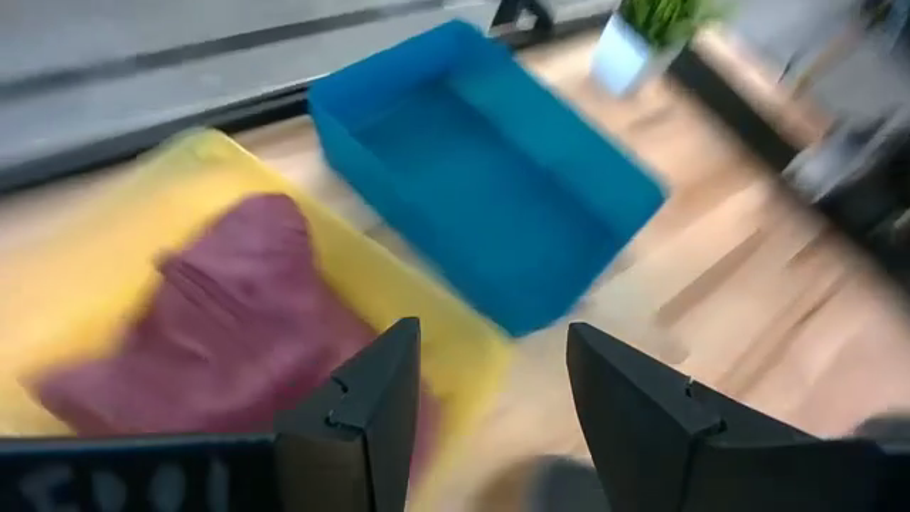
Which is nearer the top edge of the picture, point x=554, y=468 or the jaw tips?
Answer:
the jaw tips
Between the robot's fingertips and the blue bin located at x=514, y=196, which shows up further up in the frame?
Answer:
the blue bin located at x=514, y=196
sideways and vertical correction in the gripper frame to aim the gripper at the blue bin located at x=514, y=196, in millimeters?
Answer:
right: 40 mm / down: 36 mm
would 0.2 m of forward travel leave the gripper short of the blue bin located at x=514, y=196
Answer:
yes
